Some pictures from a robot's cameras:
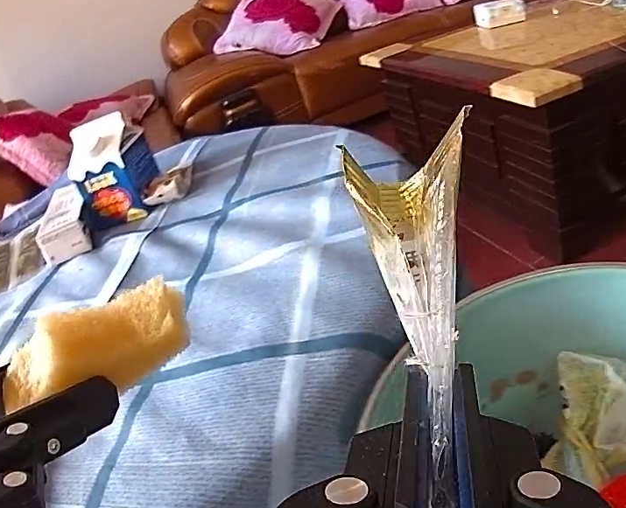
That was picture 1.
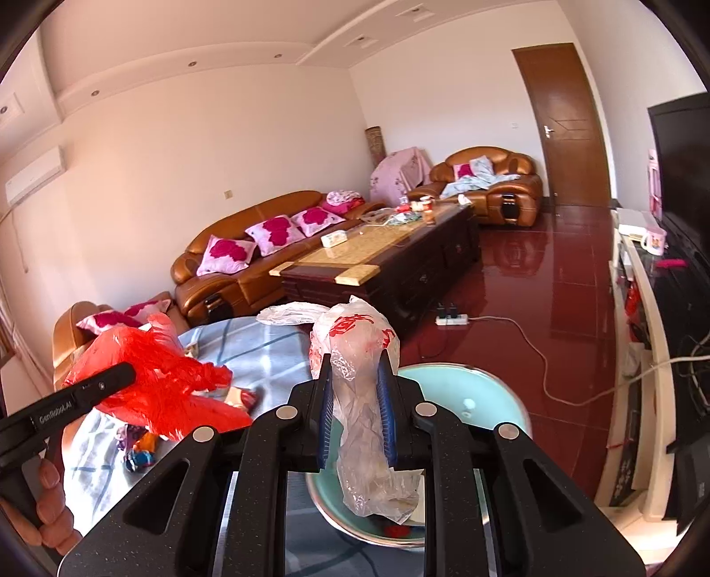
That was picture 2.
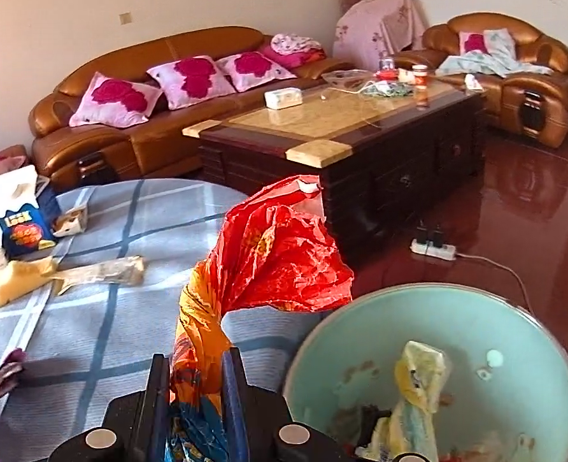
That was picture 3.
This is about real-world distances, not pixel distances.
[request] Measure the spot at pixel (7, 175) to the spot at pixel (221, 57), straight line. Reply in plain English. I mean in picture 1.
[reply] roughly 1.06m
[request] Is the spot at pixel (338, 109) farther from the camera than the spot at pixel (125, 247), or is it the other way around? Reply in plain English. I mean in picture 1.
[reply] The spot at pixel (338, 109) is the more distant one.
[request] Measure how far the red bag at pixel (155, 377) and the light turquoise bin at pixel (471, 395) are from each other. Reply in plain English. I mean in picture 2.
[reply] That's roughly 0.33m.
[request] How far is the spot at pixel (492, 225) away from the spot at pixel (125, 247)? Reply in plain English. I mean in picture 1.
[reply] Somewhere around 1.07m.
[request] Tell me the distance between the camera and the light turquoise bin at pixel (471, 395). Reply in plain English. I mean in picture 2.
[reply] Around 0.29m.
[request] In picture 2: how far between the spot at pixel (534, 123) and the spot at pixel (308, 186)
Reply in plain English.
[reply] Roughly 3.06m.
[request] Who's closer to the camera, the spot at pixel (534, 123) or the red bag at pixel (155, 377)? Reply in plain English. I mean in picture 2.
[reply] That's the red bag at pixel (155, 377).
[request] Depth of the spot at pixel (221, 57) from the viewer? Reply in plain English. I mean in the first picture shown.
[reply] It's about 2.22m away.
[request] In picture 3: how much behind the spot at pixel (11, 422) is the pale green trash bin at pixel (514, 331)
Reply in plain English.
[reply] 0.07m farther.
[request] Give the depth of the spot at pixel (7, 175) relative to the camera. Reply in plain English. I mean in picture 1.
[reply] Depth: 1.56m.
